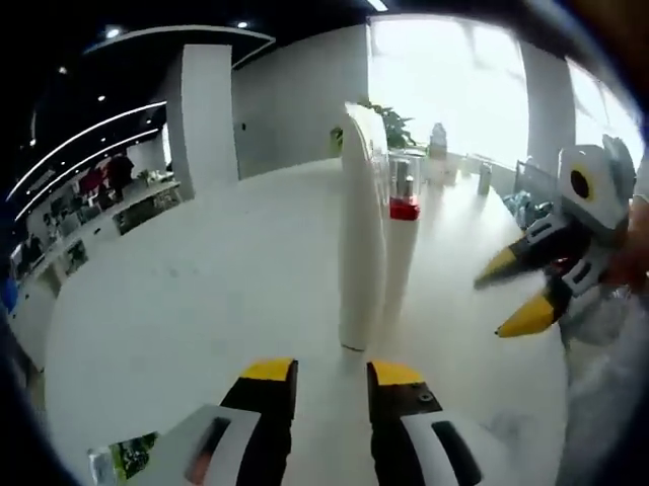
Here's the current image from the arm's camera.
lens-to-broad round white table at (183, 304) distance:
24 cm
depth gap the surface at (284, 84) vs the thick white pillar at (206, 116):
28 cm
the surface at (282, 157) camera range:
252 cm
farther item, the surface at (459, 108) vs the surface at (498, 315):
the surface at (459, 108)
the surface at (487, 173) depth:
68 cm
